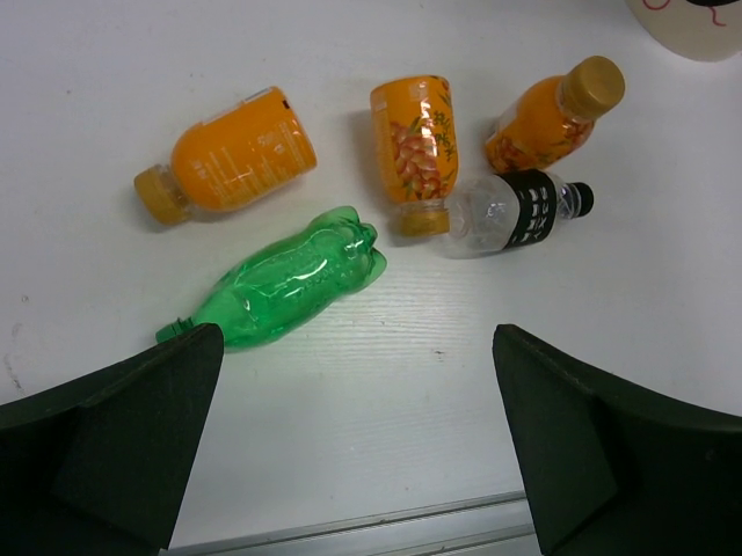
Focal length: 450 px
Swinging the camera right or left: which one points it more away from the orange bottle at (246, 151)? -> right
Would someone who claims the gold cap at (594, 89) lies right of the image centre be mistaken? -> no
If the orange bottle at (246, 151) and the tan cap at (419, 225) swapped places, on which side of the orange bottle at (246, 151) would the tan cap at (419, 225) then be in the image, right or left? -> left
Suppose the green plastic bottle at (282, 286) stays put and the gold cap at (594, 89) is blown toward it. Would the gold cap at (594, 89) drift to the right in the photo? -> no
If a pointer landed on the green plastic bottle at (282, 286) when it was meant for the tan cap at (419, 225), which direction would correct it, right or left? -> right
